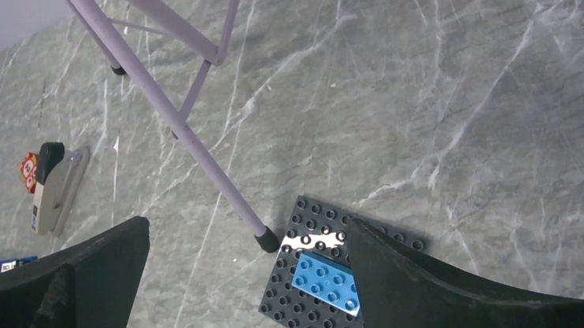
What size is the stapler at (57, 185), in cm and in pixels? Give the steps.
Real size ~ 13.7 cm
Edge pixels: (48, 231), (65, 149)
Apparent size = sqrt((65 - 48)**2 + (231 - 149)**2) = 84 px
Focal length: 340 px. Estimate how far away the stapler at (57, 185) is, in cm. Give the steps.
Depth = focal length * real size / apparent size = 340 * 13.7 / 84 = 55.5 cm
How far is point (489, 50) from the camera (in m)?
0.30
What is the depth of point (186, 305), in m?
0.41
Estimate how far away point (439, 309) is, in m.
0.07
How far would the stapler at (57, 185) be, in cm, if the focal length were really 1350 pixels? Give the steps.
Depth = focal length * real size / apparent size = 1350 * 13.7 / 84 = 220.2 cm
